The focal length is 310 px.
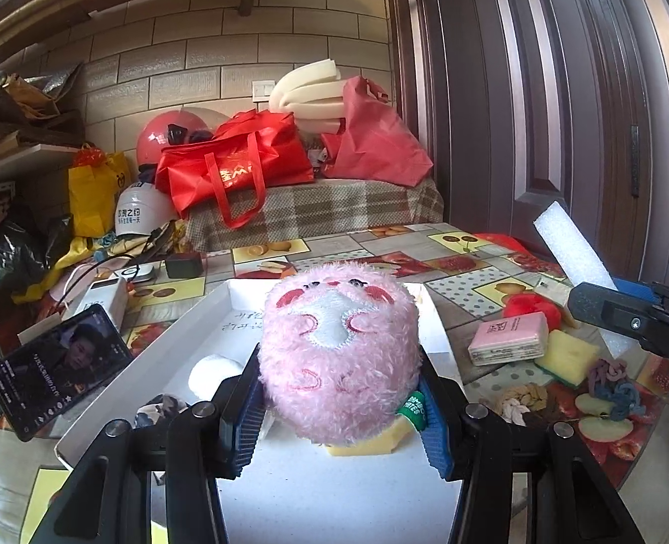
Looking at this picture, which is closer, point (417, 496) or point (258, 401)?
point (258, 401)

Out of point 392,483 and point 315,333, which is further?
point 392,483

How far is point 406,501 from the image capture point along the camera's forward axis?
0.141m

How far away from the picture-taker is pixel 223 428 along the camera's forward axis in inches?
2.74

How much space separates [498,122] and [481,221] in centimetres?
35.3

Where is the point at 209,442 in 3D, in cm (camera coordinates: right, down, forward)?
(-3.3, 4.4, 6.7)

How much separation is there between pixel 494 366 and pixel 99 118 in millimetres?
1334

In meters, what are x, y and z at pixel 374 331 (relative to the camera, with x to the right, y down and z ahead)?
(0.012, 0.018, 0.092)

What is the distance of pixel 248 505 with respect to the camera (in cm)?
14.0

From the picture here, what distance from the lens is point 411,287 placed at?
351mm

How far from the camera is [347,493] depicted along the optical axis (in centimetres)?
15.0

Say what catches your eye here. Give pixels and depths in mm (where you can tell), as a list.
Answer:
- white rolled cloth [210, 374]: 210 mm
- yellow sponge [367, 444]
- white tray [342, 512]: 137 mm

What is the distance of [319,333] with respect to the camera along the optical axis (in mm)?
92

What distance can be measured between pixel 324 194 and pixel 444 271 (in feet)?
1.429

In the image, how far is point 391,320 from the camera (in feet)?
0.316

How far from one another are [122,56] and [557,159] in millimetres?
1504

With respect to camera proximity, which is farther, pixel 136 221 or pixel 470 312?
pixel 136 221

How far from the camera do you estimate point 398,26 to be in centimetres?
87.2
